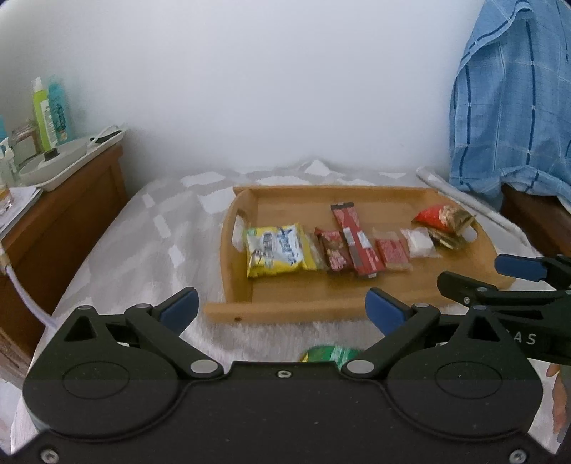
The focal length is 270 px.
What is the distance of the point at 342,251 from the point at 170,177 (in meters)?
0.461

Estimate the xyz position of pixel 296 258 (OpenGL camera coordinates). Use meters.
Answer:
(0.013, -0.034, -0.275)

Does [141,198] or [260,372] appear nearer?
[260,372]

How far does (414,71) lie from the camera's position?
48.9 cm

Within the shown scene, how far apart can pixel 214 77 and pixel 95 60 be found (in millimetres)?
324

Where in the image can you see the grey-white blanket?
[142,257]

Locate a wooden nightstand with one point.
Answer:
(53, 221)

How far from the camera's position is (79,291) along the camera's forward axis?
285mm

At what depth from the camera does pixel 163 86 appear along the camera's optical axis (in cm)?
49.9

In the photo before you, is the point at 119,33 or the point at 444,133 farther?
the point at 444,133

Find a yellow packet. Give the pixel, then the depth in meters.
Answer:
(277, 250), 0.293 meters

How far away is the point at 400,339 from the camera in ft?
0.231

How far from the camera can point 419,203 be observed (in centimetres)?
43.3

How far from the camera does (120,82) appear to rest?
0.475 m

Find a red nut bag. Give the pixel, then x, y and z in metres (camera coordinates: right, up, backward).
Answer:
(442, 215), at (0.227, 0.014, -0.335)

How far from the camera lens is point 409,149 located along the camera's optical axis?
60.4 cm

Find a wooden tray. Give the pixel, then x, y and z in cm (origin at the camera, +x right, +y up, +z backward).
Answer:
(321, 307), at (3.3, -7.4, -23.2)

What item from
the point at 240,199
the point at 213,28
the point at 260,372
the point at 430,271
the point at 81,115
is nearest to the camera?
the point at 260,372

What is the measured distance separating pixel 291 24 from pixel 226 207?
0.406 metres

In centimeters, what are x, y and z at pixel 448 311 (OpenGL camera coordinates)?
(18.3, -9.5, -24.6)

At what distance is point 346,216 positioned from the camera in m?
0.365

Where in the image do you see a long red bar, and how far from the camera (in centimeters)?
(355,239), 32.2 centimeters

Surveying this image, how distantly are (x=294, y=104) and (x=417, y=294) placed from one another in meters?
0.469
